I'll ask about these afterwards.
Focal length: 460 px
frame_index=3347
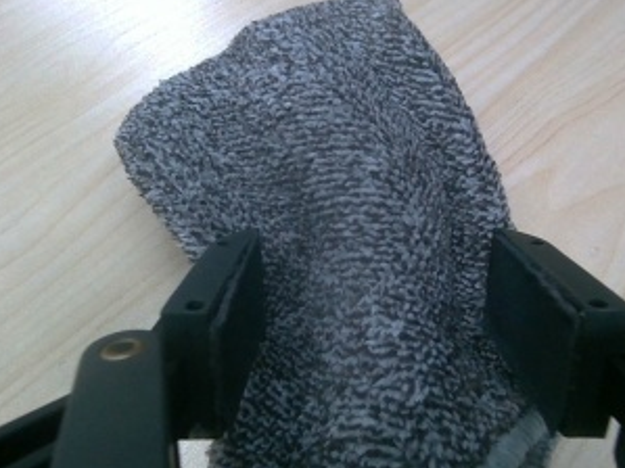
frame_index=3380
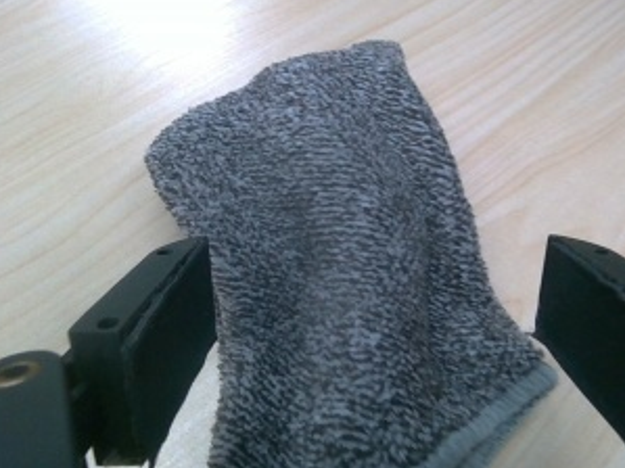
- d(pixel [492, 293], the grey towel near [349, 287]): 5 cm
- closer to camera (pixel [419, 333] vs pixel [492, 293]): Pixel [419, 333]
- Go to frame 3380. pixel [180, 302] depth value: 8 cm
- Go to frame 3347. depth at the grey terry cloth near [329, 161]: 10 cm
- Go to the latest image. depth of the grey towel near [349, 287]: 11 cm
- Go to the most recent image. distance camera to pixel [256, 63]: 21 cm
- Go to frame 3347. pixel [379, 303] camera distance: 9 cm
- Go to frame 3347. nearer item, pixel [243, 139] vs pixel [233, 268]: Pixel [233, 268]
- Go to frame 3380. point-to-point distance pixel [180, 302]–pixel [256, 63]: 16 cm
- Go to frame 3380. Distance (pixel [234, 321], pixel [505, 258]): 10 cm
